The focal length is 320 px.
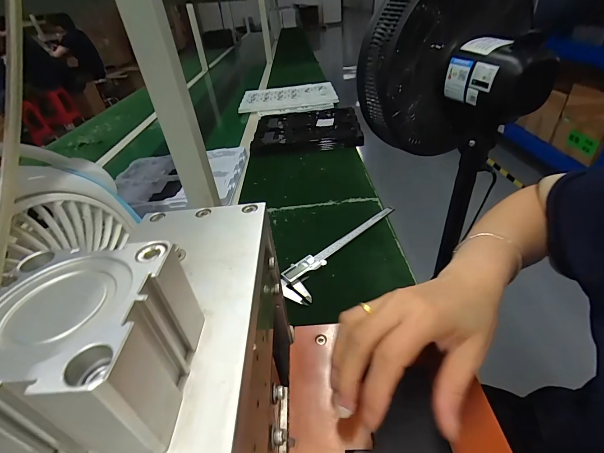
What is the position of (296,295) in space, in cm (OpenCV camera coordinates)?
(-0.8, 9.8, 44.9)

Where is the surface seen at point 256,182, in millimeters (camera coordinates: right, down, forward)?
(-108, -105, 751)

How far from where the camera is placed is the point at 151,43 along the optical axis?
383mm

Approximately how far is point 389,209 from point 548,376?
0.366m

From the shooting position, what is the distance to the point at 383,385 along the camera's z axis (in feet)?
0.614

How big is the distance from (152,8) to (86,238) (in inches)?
10.75

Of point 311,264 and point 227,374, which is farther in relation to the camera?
point 311,264

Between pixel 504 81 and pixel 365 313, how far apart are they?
0.445 m

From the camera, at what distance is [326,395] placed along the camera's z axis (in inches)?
9.19

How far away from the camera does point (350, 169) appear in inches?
30.59

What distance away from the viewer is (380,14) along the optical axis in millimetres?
522

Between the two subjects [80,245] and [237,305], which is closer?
[237,305]

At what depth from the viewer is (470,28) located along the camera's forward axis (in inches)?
21.77

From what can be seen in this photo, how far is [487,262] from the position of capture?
0.276 meters

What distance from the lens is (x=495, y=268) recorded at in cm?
26.5

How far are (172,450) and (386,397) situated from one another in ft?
0.428

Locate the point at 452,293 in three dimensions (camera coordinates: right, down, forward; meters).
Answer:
(0.107, 0.048, 0.225)

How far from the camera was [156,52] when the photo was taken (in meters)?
0.389

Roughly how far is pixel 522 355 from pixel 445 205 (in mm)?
506

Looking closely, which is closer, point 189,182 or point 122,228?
point 122,228

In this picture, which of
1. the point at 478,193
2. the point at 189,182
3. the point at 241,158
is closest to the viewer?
the point at 189,182

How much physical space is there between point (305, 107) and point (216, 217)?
105.4 cm

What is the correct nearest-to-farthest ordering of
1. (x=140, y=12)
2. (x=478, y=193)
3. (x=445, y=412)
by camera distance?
(x=445, y=412) < (x=140, y=12) < (x=478, y=193)
